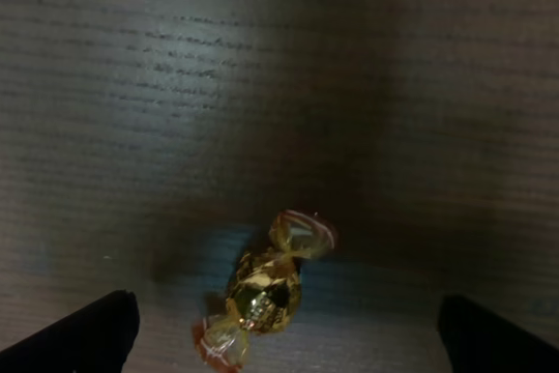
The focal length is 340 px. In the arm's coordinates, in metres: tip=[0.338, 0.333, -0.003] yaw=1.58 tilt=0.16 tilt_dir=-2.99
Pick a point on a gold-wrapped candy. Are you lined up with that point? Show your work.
Gold-wrapped candy: at (263, 300)
Where the gripper would land: (293, 293)
Gap right in the image ≈ -0.008 m
Gap up in the image ≈ 0.002 m
Image right, in the arm's axes = (cos(yaw), sin(yaw)) = (cos(1.58), sin(1.58)) = (-0.009, 1.000)
Image up, in the arm's axes = (-sin(yaw), cos(yaw)) = (-1.000, -0.009)
Move = gap right × image right + gap up × image up = -0.008 × (-0.009, 1.000) + 0.002 × (-1.000, -0.009) = (-0.002, -0.008) m
Goal = tip + move = (0.338, 0.333) + (-0.002, -0.008) = (0.336, 0.325) m
Distance to move = √((-0.002)² + (-0.008)²) = 0.008 m
Lined up (within 0.02 m)? 0.008 < 0.02, so yes
